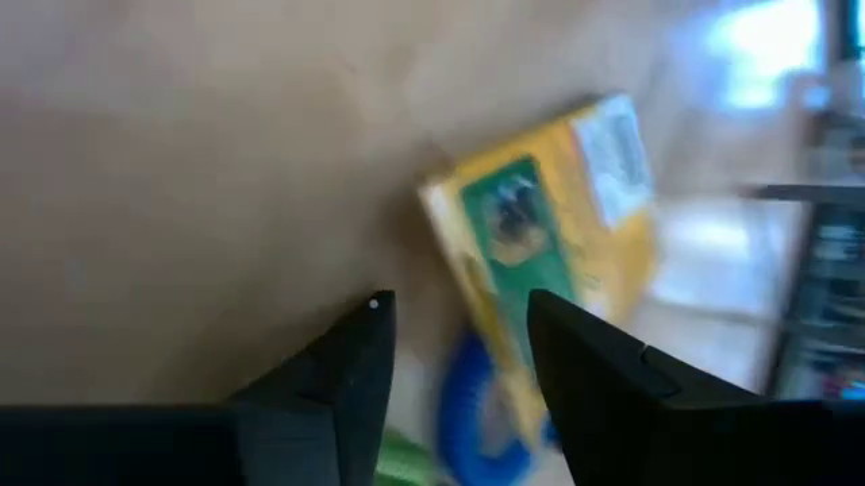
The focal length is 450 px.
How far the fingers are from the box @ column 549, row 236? 0.035 m
